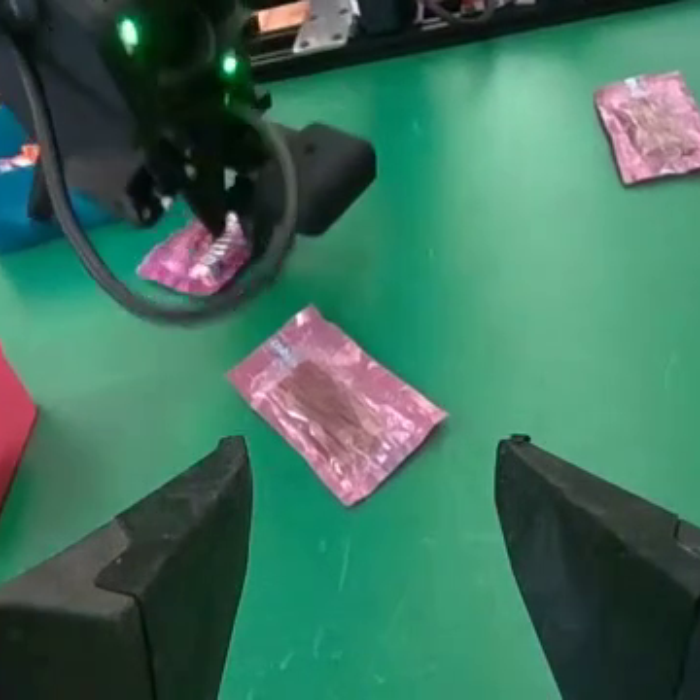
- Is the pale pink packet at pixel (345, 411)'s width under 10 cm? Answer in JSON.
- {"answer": true}
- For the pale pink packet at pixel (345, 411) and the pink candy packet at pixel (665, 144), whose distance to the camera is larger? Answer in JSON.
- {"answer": "pink candy packet"}
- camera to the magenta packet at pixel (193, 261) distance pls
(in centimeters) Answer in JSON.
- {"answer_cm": 41.4}
